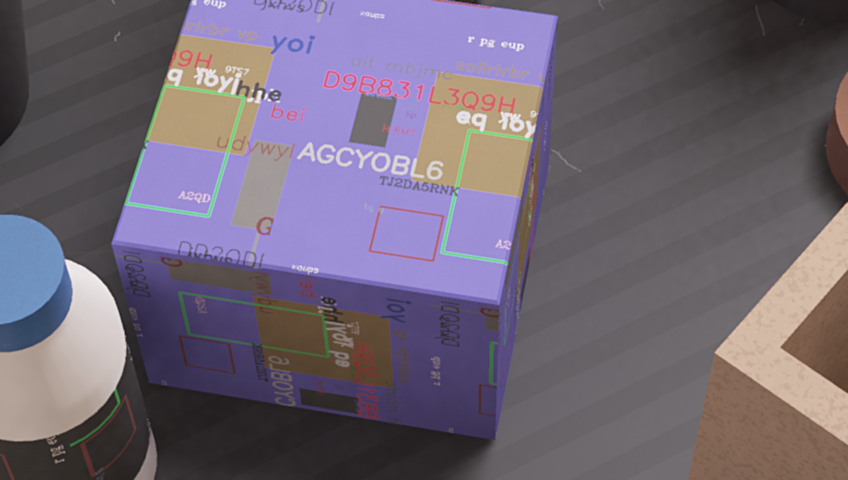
Camera-wise, pixel (139, 349) or pixel (107, 401), which is closer?

Pixel (107, 401).

Looking at this photo, what's the depth of the box located at (342, 206)?

Approx. 20.2 inches.

Estimate how far from the lens pixel (830, 424) is.

Approx. 14.6 inches.

